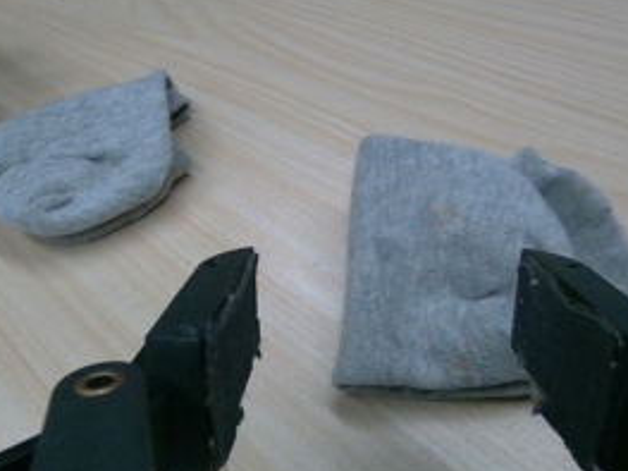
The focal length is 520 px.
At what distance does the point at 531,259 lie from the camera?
8.9cm

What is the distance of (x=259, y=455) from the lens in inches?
5.29

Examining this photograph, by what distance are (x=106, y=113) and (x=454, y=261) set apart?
6.16 inches

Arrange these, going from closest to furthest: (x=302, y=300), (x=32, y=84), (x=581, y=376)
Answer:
(x=581, y=376) → (x=302, y=300) → (x=32, y=84)

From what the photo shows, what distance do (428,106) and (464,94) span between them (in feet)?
0.060

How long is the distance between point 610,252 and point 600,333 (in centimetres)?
9.4

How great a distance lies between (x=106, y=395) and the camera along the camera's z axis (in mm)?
64

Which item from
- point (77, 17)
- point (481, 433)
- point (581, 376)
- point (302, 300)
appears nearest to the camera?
point (581, 376)

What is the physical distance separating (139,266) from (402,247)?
94mm

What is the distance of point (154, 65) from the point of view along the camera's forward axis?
277mm

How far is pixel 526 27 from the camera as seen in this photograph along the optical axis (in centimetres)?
26.3

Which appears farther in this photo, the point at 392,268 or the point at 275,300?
the point at 275,300

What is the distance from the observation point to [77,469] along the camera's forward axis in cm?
5.4

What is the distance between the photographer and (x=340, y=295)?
0.542 ft

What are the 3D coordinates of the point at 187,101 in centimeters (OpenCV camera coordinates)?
(-5.9, -6.2, 24.8)

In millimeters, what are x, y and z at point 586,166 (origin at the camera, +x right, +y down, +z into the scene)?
(103, -26, 191)

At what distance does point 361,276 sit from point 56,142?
5.68 inches

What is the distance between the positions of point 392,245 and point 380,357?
0.032m

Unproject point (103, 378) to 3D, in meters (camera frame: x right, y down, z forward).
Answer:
(-0.027, 0.019, 0.068)

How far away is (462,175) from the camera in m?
0.152

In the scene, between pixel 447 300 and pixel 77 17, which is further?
pixel 77 17

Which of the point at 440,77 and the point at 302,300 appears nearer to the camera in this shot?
the point at 302,300

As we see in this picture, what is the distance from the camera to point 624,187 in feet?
0.599
